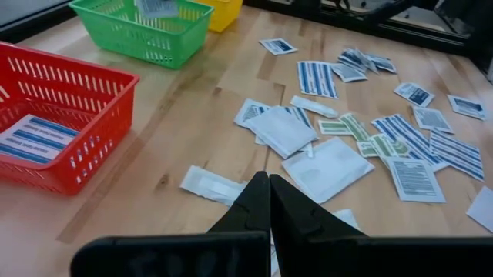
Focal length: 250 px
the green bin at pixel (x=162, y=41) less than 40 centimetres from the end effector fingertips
Yes.

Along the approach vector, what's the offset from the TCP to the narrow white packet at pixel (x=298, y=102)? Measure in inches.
The narrow white packet at pixel (x=298, y=102) is 8.9 inches ahead.

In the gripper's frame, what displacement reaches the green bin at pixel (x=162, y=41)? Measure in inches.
The fingertips will meet the green bin at pixel (x=162, y=41) after a gripper-frame move of 4.7 inches to the left, 2.6 inches up and 9.2 inches forward.

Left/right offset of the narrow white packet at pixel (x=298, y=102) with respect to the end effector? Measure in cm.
Just about 5.4 centimetres to the right.

